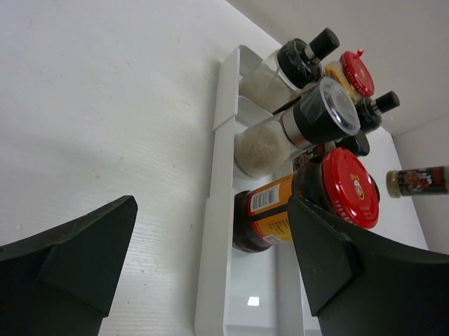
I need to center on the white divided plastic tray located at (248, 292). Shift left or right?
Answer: right
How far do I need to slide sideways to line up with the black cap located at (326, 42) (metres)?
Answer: right by 0.120 m
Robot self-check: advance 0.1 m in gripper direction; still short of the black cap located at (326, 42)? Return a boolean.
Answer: true
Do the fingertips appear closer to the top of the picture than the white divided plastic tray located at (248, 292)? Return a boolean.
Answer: true
